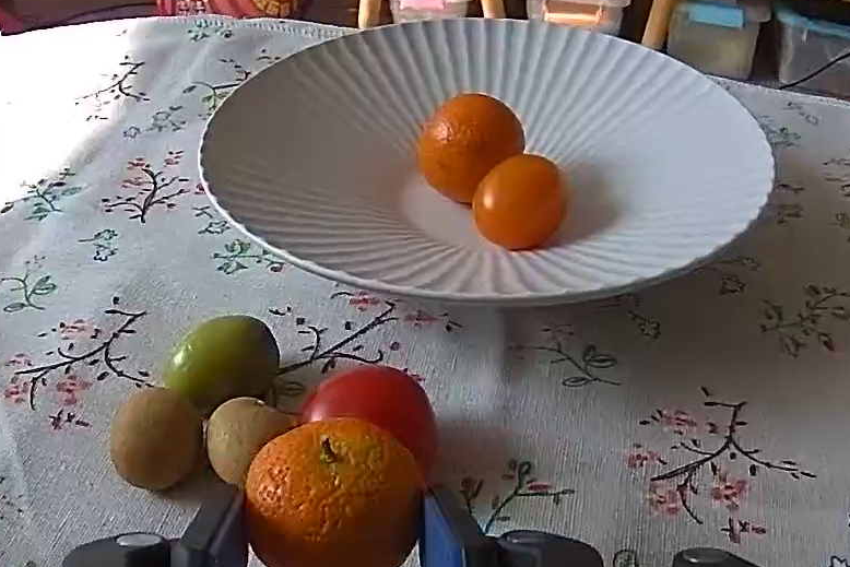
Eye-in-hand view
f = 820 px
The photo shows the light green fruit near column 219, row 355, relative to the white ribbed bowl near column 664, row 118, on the left.
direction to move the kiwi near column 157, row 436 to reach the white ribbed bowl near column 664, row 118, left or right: right
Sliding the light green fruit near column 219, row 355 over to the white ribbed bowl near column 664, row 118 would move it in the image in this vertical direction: up.
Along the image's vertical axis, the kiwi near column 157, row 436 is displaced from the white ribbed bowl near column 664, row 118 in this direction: down.
